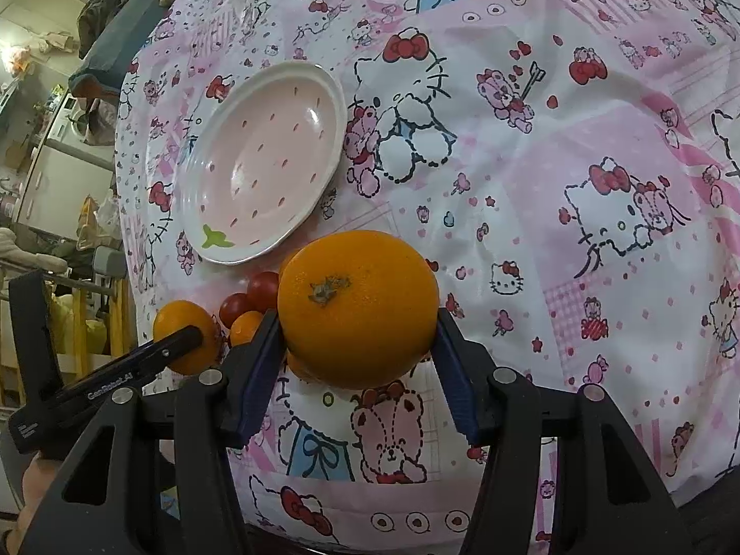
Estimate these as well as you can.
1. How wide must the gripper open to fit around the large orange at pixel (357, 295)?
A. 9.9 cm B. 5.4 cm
B.
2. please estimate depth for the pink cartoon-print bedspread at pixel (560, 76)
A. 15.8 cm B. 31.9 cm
A.
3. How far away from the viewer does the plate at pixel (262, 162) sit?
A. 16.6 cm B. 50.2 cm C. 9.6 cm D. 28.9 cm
D.
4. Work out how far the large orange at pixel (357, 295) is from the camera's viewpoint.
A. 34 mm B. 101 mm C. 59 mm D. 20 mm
B.
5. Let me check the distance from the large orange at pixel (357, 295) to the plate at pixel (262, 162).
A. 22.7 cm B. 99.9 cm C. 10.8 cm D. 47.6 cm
A.
